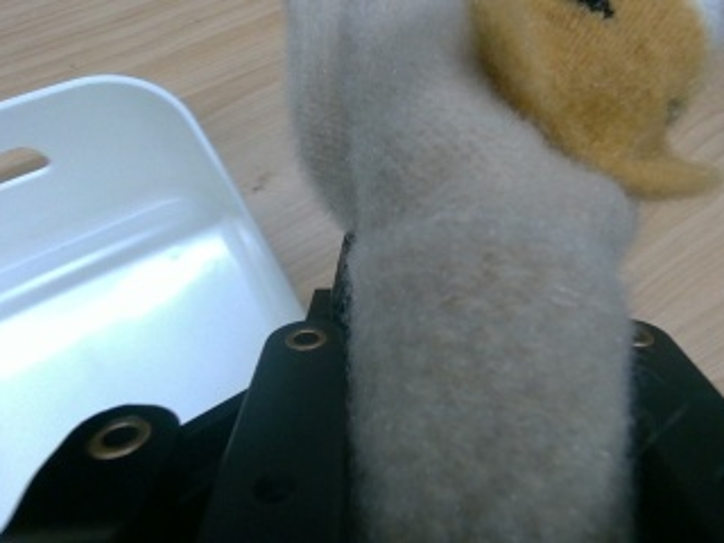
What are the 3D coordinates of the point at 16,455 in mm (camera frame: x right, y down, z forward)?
(-165, 89, 251)

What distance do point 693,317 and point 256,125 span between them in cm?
28.5

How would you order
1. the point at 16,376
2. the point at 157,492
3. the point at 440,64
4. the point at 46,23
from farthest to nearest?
the point at 46,23
the point at 16,376
the point at 440,64
the point at 157,492

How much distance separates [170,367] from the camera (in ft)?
0.862

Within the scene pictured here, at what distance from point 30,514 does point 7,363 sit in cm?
24.9

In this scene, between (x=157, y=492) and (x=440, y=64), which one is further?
(x=440, y=64)

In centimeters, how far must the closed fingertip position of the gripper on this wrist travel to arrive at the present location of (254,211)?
19.6

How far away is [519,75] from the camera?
0.079 meters

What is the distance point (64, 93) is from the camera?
20.6 centimetres

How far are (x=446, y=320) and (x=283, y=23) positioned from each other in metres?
0.303

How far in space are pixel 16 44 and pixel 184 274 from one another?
0.582ft

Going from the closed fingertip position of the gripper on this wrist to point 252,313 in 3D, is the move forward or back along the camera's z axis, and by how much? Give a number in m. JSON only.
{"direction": "forward", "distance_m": 0.164}

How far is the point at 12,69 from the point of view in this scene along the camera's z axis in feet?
0.998

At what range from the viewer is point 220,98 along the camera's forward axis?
30.3cm

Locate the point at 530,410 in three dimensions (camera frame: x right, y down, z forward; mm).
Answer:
(22, 18, 61)

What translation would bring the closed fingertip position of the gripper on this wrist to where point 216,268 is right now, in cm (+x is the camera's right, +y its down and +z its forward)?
(-9.3, 0.3, 17.0)

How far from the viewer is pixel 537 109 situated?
7.9cm

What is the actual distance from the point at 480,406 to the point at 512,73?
0.054m

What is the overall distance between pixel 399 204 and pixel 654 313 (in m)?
0.261

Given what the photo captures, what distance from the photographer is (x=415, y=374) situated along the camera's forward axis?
67 millimetres

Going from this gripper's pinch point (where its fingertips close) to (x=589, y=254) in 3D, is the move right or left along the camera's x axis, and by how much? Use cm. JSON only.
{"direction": "right", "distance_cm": 2.0}

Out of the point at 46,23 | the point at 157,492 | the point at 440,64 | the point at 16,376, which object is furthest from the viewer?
the point at 46,23

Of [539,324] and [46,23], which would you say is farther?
[46,23]

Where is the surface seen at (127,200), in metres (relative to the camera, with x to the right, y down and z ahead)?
(-0.125, -0.038, 0.275)

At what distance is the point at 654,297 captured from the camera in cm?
27.8

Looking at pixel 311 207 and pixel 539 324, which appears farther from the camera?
pixel 311 207

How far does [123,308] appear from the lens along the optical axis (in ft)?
0.884
